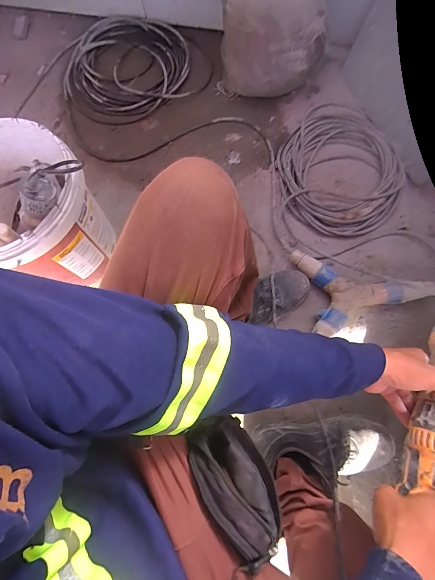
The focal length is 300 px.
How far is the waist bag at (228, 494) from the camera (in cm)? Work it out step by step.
Edge pixels: (199, 422), (273, 555)
True size ≈ 17.2 cm
Size in pixels = √((273 − 199)² + (555 − 422)²) = 152 px
Depth = focal length × true size ÷ size in pixels = 300 × 17.2 ÷ 152 = 33.9 cm
